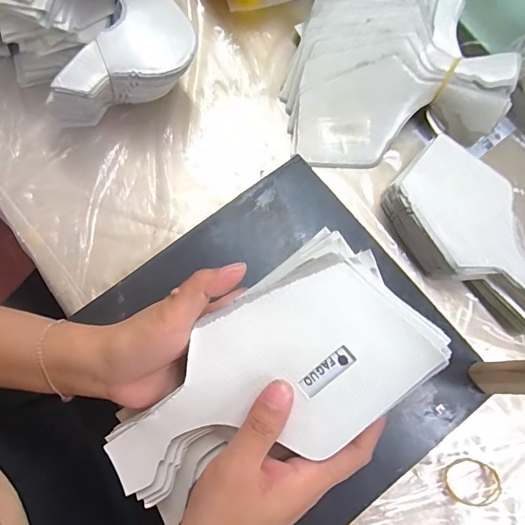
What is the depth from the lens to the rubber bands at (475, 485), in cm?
38.1
